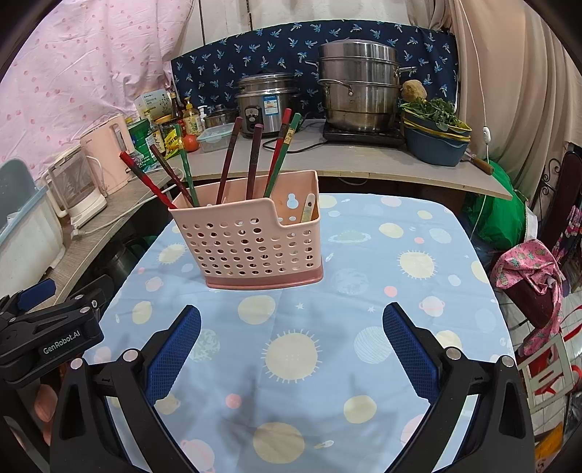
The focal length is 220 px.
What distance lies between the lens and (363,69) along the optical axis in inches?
19.67

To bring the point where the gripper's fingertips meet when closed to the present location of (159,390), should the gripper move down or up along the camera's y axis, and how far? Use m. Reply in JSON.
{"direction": "down", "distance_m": 0.017}

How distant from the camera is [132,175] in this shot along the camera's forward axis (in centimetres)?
63.8

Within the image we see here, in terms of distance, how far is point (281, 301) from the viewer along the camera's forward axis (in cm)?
30.5

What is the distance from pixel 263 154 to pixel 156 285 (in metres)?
0.496

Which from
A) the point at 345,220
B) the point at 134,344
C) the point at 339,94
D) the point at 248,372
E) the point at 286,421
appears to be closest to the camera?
the point at 286,421

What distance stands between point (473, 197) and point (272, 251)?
0.791m

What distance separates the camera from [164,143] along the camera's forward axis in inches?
33.17

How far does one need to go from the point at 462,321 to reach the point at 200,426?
36.2cm

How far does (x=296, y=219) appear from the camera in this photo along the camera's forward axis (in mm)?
323

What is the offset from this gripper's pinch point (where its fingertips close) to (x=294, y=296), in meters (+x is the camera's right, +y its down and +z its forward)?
(0.001, 0.036, 0.181)

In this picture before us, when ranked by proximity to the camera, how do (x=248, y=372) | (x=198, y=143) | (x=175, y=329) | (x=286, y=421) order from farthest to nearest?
(x=198, y=143) → (x=248, y=372) → (x=286, y=421) → (x=175, y=329)

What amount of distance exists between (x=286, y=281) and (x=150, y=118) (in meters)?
1.022

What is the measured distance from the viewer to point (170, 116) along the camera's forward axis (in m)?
0.881

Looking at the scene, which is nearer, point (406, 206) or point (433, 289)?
point (433, 289)

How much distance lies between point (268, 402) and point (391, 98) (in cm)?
83.0

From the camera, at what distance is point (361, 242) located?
1.239ft

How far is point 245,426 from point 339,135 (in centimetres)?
76.4

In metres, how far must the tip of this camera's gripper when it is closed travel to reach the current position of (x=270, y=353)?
0.157

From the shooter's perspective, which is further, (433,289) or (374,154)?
(374,154)

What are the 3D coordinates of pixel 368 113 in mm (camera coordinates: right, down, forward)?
(242, -418, 603)

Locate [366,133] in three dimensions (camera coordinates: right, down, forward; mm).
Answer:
(240, -362, 646)

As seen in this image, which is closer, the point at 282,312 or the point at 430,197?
the point at 282,312

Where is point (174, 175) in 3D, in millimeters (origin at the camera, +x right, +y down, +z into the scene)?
(-163, -95, 271)

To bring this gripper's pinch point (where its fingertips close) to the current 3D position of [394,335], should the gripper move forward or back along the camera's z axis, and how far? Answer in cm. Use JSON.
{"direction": "back", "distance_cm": 3.9}

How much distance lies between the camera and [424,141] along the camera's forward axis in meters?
0.524

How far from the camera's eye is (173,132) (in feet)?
2.734
